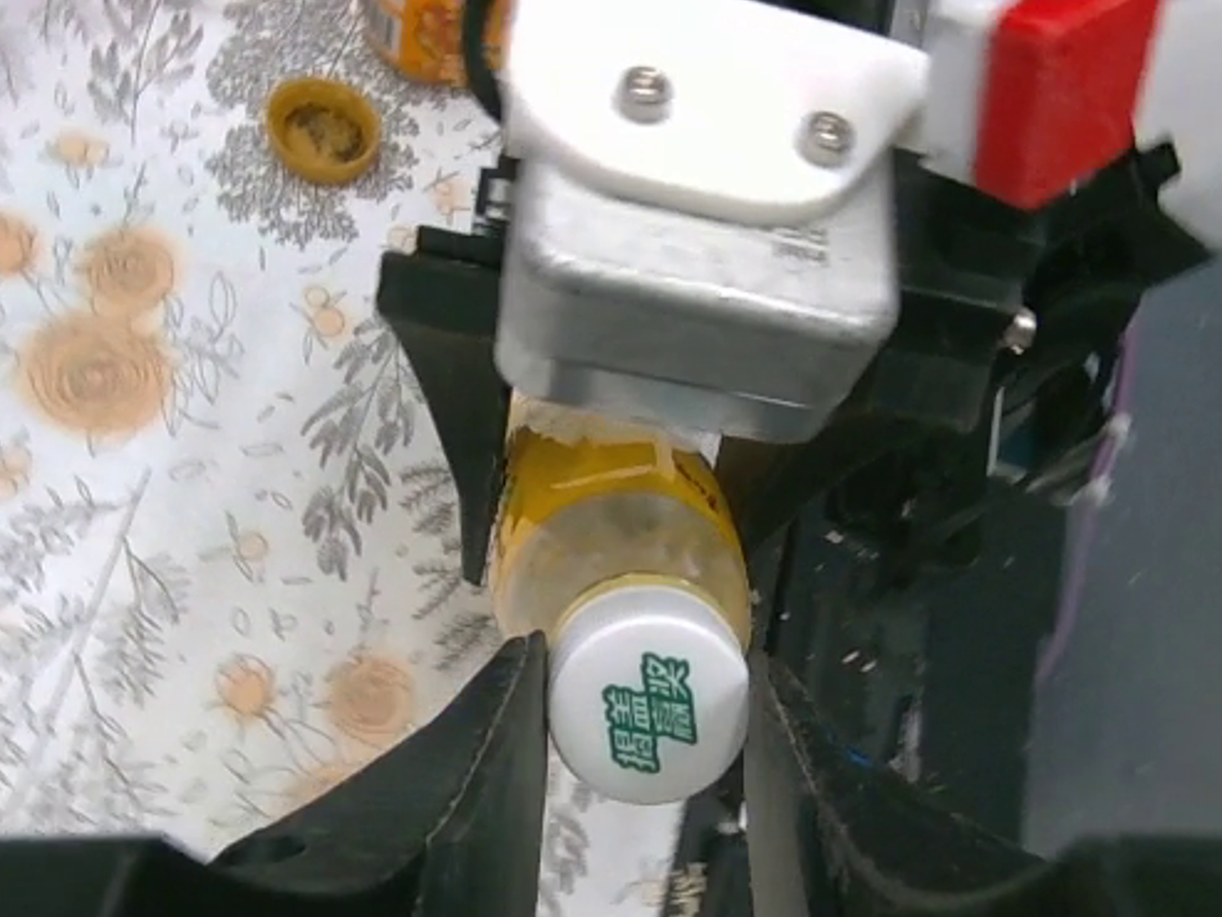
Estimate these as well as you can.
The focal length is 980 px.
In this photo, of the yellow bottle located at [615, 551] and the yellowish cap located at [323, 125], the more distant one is the yellowish cap.
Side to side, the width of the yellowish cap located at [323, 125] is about 4.1 cm.
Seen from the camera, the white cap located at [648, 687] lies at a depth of 14.0 cm.
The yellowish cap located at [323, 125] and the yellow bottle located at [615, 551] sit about 29.3 cm from each other.
